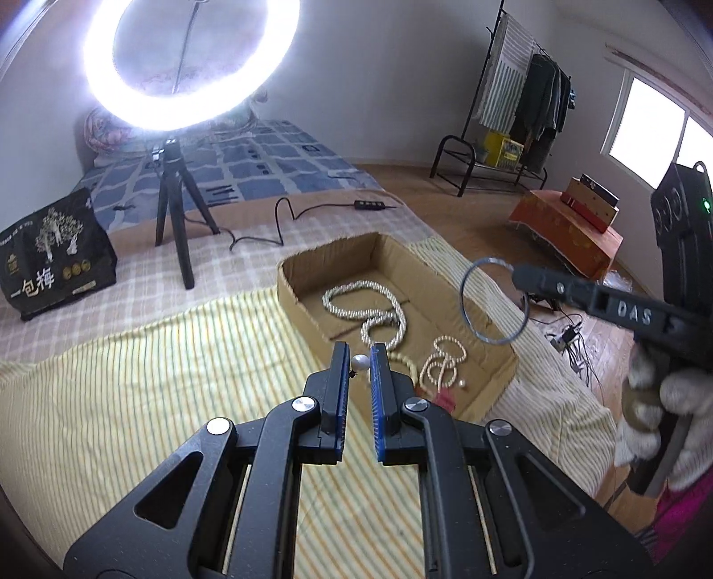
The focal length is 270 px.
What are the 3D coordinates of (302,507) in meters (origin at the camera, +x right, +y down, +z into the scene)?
(-0.047, 0.194, 0.172)

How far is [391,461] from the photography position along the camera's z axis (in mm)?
66

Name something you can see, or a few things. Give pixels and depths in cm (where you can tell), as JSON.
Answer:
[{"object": "clothes rack", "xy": [530, 103], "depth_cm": 149.6}, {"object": "window", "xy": [655, 134]}, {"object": "small pearl-like bead", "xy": [359, 362]}, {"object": "long pearl necklace", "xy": [370, 312]}, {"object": "lit ring light", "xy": [192, 63]}, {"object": "thin dark bangle", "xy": [493, 303]}]

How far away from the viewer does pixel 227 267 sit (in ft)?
1.216

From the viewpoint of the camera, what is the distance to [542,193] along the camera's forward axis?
1409 millimetres

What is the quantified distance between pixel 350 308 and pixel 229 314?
153mm

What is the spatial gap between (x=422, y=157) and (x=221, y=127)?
1.659m

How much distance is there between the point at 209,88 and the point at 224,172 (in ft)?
1.603

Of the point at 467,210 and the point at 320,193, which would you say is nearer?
the point at 320,193

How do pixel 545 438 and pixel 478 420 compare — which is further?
pixel 545 438

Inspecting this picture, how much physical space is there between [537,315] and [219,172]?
126.2 centimetres

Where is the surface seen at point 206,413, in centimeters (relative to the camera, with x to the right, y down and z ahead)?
(-14.6, 12.9, 21.5)

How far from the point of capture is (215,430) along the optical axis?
62 millimetres

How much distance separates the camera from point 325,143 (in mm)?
1619

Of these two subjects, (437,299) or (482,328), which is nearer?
(482,328)

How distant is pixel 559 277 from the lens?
0.141 m

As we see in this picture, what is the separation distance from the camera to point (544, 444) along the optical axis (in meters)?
0.239

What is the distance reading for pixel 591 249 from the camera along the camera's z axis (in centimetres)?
110.9
